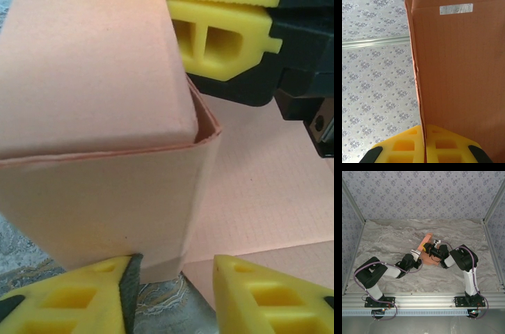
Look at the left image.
The left-right offset of the flat sheet near (269, 201) with respect to the end effector is 5.8 cm to the right.
From the lens, the flat sheet near (269, 201) is about 16.4 cm away.
